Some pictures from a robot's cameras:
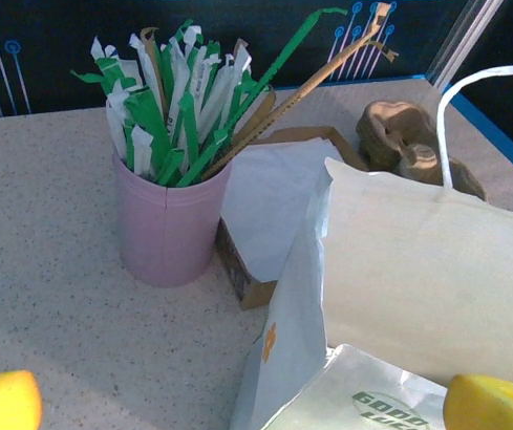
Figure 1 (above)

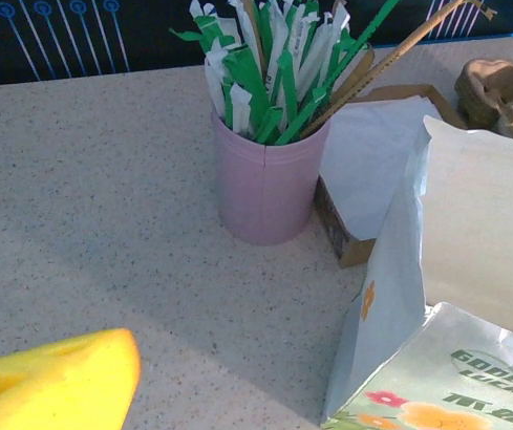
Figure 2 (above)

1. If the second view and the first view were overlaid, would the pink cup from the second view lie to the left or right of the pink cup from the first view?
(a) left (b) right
b
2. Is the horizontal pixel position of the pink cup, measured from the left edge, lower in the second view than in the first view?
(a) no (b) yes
a
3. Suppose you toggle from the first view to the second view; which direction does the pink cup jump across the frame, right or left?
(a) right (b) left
a
